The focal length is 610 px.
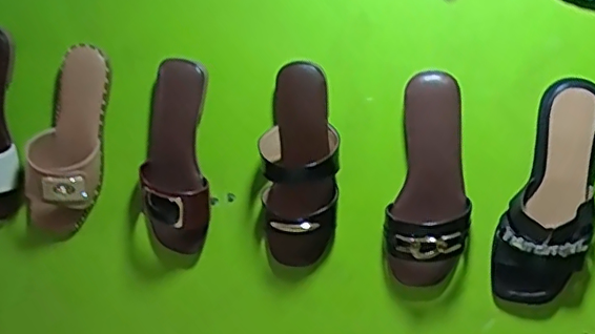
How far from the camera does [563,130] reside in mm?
643

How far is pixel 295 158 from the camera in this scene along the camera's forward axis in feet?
2.242

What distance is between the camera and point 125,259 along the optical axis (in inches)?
31.19

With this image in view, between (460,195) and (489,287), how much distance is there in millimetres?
122

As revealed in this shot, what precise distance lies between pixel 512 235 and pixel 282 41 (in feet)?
1.059

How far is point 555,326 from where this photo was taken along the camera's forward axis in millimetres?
712

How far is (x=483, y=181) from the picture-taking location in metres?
0.663

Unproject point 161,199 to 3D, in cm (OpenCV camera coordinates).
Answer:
(-15.4, 3.6, 69.1)

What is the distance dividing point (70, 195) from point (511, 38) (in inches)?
20.46

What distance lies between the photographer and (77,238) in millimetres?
785

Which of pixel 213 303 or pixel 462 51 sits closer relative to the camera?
pixel 462 51

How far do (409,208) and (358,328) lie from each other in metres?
0.197

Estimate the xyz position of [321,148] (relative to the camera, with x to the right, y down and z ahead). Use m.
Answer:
(0.026, -0.020, 0.679)

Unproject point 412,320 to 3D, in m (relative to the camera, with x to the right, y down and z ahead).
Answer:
(0.142, 0.190, 0.753)

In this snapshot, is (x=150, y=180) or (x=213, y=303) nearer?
(x=150, y=180)

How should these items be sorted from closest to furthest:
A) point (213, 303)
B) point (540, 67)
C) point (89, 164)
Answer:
point (540, 67) → point (89, 164) → point (213, 303)

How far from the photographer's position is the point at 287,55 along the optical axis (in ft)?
2.176

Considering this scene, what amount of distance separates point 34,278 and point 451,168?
0.580 metres

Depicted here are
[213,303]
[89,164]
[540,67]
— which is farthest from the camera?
[213,303]

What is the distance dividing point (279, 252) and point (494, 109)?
29.6cm

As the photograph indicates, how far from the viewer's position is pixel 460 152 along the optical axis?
660 millimetres

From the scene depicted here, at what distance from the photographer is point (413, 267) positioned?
27.76 inches

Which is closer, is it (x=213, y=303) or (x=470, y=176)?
(x=470, y=176)
